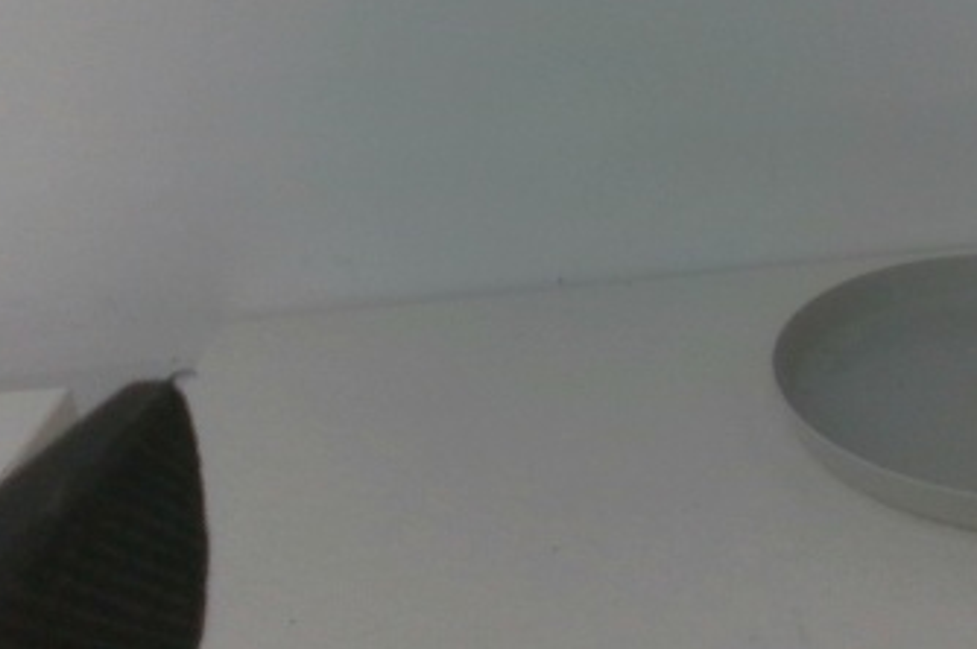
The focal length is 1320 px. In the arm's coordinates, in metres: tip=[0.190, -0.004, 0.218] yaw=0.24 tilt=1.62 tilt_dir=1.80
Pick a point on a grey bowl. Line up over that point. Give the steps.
Grey bowl: at (928, 369)
Where the gripper would land: below the image
Offset right in the image ~ 0.125 m
Offset up in the image ~ 0.369 m
Image right, in the arm's axes = (cos(yaw), sin(yaw)) = (cos(0.24), sin(0.24)) = (0.971, 0.238)
Image up, in the arm's axes = (-sin(yaw), cos(yaw)) = (-0.238, 0.971)
Move = offset right * image right + offset up * image up = 0.125 * (0.971, 0.238) + 0.369 * (-0.238, 0.971) = (0.034, 0.388) m
New position = tip + move = (0.190, -0.004) + (0.034, 0.388) = (0.224, 0.384) m
Length of the move = sqrt(0.034**2 + 0.388**2) = 0.389 m
Lined up to begin with (within 0.02 m)? 0.389 >= 0.02, so no
